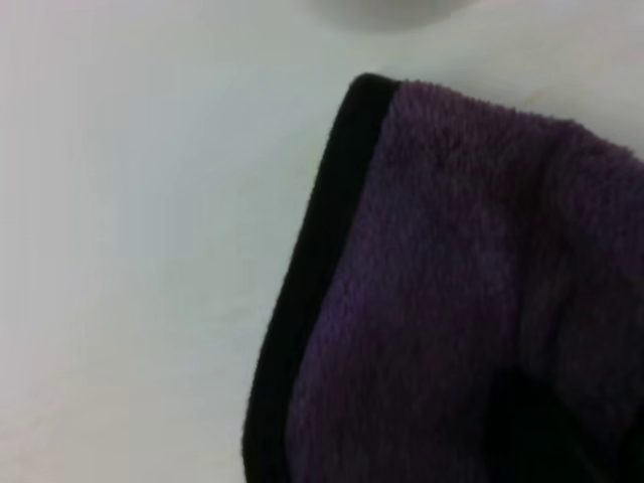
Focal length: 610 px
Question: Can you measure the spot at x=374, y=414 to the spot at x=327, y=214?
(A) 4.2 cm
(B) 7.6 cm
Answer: A

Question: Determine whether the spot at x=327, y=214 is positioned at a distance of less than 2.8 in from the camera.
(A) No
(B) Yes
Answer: A

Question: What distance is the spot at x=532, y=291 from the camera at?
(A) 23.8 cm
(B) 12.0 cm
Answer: B

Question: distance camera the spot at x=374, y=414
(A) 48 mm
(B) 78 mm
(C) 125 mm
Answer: C

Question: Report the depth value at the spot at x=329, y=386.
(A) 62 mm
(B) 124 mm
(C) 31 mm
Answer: B

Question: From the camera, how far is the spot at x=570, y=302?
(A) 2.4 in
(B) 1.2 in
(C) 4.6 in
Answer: C

